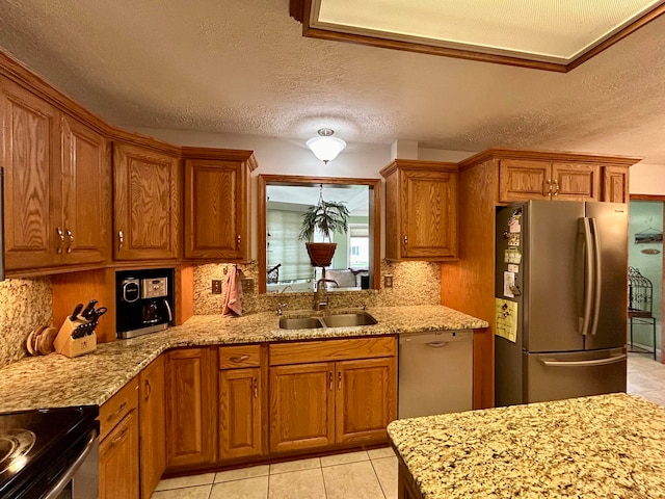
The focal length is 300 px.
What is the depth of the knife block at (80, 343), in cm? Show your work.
Opposite edges: (54, 340), (96, 340)
True size ≈ 23.1 cm
Size in the image = 96 - 54 = 42 px
Distance from the camera = focal length * true size / size in the image = 300 * 23.1 / 42 = 165.0 cm
